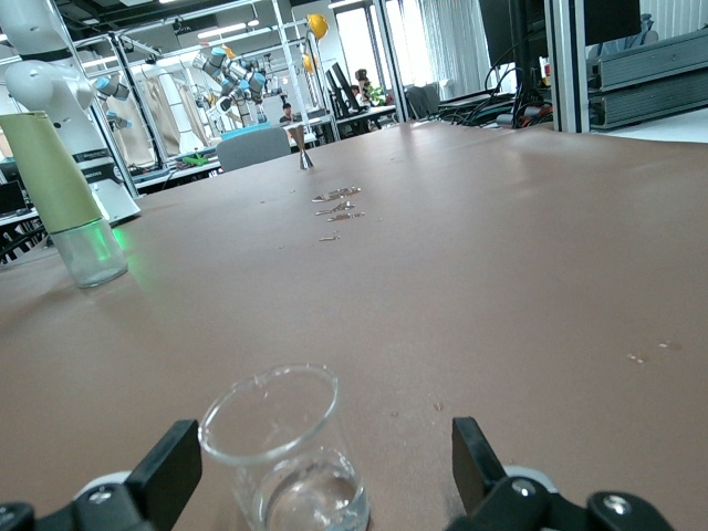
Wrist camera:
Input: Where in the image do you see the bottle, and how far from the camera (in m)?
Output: (x=60, y=187), 0.545 m
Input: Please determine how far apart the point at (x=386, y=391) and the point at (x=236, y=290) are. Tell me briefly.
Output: Approximately 0.252 m.
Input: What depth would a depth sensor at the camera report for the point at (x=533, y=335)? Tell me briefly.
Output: Maybe 0.249 m.
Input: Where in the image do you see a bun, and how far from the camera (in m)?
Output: This image doesn't seem to have a bun in it.
